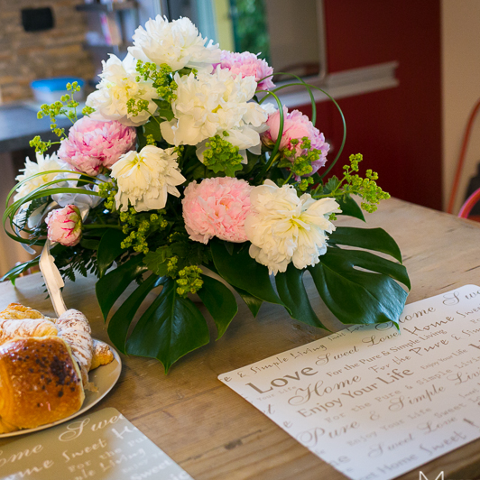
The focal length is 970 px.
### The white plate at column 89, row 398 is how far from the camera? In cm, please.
Around 101.6cm.

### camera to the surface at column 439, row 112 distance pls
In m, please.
Around 2.768m.

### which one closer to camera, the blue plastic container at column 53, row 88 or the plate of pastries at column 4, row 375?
The plate of pastries.

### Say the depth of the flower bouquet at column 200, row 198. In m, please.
Around 1.068m.

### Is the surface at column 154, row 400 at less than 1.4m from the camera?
Yes.

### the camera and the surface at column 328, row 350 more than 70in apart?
No.

